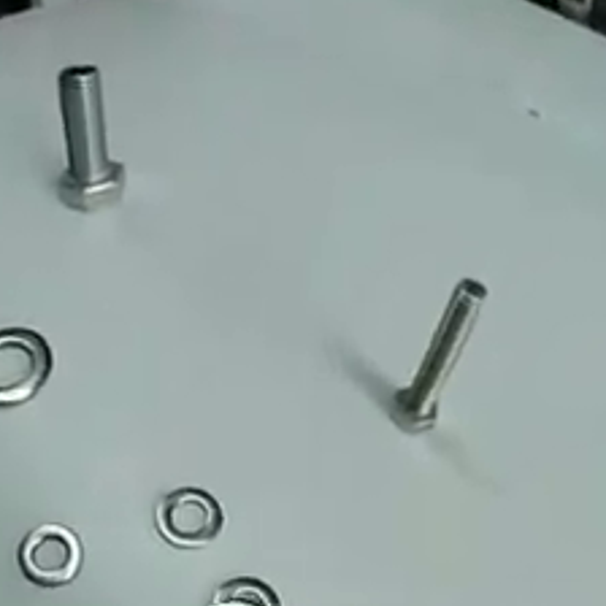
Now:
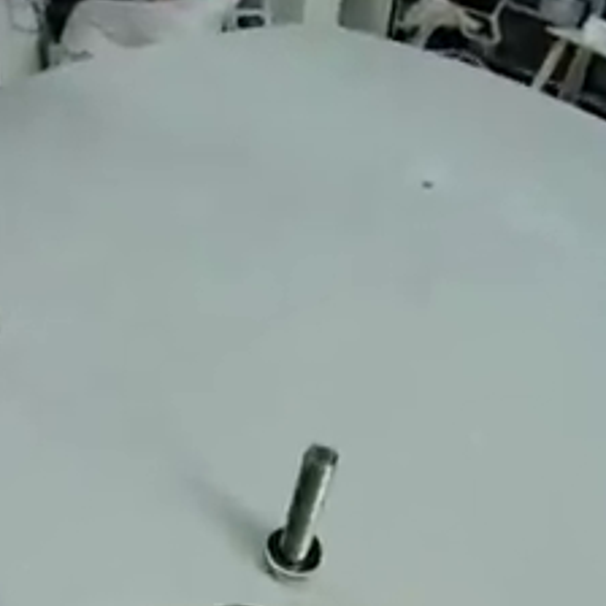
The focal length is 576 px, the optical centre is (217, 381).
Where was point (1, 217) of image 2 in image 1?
[122, 95]
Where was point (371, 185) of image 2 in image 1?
[482, 106]
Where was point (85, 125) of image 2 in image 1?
[200, 25]
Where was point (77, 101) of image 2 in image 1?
[191, 0]
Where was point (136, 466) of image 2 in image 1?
[266, 313]
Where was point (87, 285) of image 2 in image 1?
[214, 156]
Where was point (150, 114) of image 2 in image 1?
[264, 22]
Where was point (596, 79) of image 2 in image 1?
out of view
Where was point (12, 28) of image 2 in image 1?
out of view
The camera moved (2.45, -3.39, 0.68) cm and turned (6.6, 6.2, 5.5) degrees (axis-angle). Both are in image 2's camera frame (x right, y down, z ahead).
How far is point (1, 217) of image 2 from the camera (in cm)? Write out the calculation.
In image 1: (122, 95)
Lens distortion: too large to triangulate
Depth ≈ 34.7 cm
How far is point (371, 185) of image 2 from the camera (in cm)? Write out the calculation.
In image 1: (482, 106)
Lens distortion: too large to triangulate
Depth ≈ 40.0 cm
